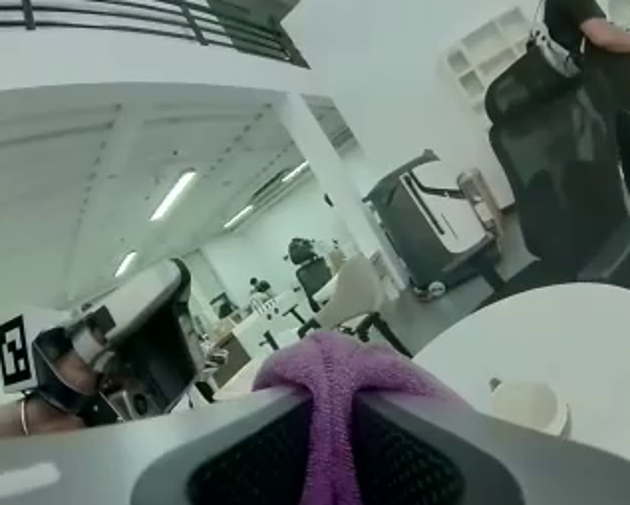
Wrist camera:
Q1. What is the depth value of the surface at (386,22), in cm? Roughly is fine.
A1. Its depth is about 286 cm.

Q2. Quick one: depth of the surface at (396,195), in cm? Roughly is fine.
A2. Somewhere near 233 cm.

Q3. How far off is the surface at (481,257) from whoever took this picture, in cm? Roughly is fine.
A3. It's roughly 107 cm from the lens.

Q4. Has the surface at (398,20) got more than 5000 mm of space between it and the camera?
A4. No.

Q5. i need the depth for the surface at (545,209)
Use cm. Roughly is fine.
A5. 92 cm.

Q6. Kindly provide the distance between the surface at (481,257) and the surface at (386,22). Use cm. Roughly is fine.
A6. I'd say 321 cm.

